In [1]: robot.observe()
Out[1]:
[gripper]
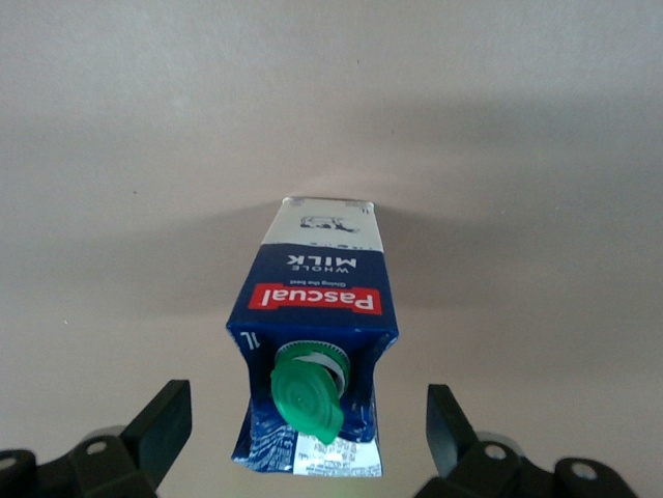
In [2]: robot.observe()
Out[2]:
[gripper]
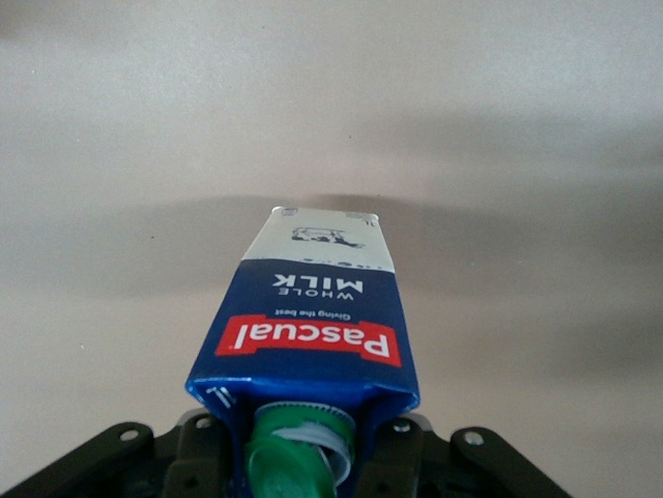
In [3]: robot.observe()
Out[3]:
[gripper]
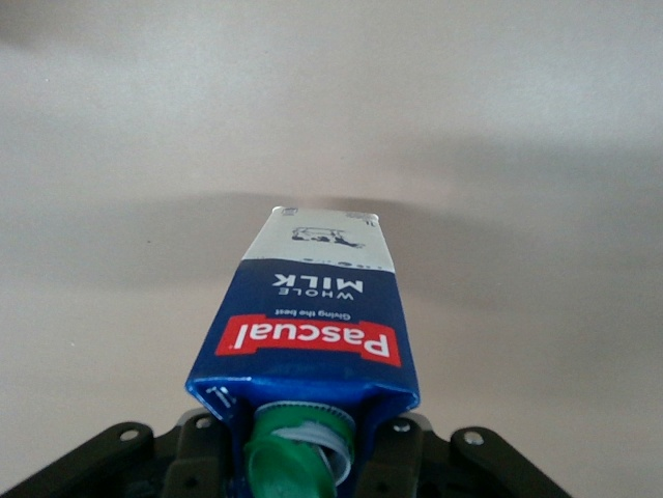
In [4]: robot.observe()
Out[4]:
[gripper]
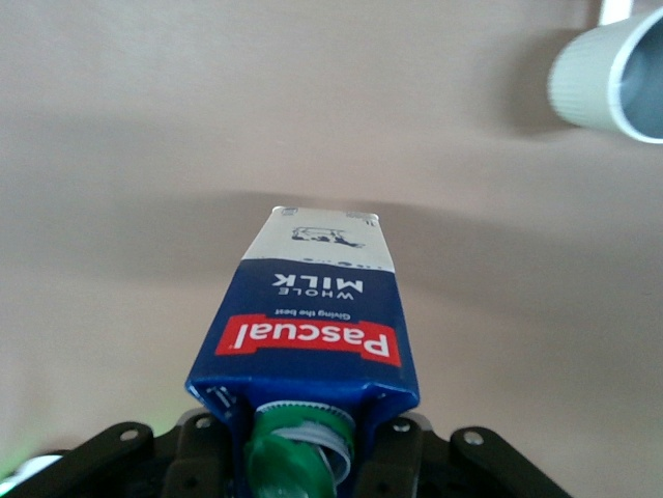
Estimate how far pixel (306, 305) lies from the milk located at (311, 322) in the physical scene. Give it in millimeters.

12 mm

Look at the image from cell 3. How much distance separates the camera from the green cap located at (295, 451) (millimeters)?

112 mm

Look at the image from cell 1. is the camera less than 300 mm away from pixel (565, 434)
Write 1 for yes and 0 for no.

0

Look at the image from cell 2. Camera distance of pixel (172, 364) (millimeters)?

432 mm

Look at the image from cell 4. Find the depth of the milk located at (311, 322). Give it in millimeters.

142 mm

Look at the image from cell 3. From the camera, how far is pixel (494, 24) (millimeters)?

331 mm

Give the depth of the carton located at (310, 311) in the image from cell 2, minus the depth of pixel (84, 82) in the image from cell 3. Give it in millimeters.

-192 mm

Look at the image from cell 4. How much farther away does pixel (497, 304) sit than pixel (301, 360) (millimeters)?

297 mm

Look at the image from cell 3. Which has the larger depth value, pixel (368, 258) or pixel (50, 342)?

pixel (50, 342)

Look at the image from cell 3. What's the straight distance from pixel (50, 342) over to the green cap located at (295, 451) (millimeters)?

442 mm

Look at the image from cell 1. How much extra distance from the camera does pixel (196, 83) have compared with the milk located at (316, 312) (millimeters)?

126 mm

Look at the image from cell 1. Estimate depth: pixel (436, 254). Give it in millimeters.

354 mm

